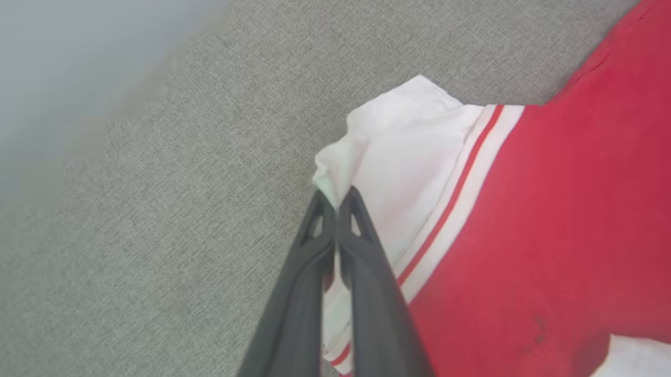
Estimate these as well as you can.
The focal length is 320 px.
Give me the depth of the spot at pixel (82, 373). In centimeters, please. Approx. 19.2 centimeters.
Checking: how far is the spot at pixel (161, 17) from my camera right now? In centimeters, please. Approx. 31.7 centimeters.
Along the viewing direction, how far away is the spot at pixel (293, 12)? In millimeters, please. Approx. 218 millimeters.
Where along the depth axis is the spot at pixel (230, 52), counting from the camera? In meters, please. Approx. 0.221 meters.
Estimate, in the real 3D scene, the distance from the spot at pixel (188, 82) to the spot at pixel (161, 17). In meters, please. Approx. 0.158 meters.
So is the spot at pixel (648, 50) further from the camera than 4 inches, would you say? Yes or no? Yes.
